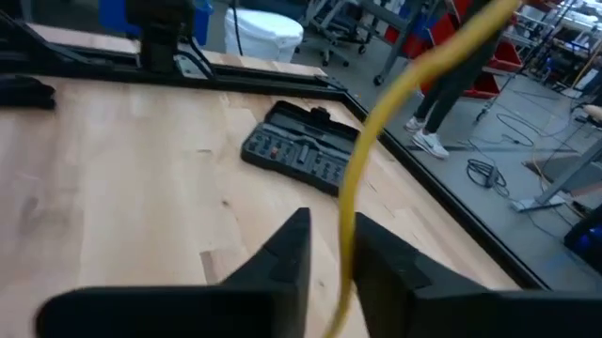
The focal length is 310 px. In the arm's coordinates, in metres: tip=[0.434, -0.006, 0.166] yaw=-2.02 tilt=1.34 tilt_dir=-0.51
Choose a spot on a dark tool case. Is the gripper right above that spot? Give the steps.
Dark tool case: pixel (301, 150)
Going straight down, the gripper lands: below the picture
Offset right in the picture ≈ 0.022 m
Offset up in the picture ≈ 0.288 m
Picture right, in the arm's axes = (cos(yaw), sin(yaw)) = (cos(-2.02), sin(-2.02)) = (-0.434, -0.901)
Picture up, in the arm's axes = (-sin(yaw), cos(yaw)) = (0.901, -0.434)
Move = offset right · picture right + offset up · picture up = 0.022 · (-0.434, -0.901) + 0.288 · (0.901, -0.434) = (0.250, -0.145) m
New position = tip + move = (0.434, -0.006) + (0.250, -0.145) = (0.684, -0.151) m
Length of the move = √(0.250² + (-0.145)²) = 0.289 m
Lined up (within 0.02 m)? 0.289 ≥ 0.02, so no
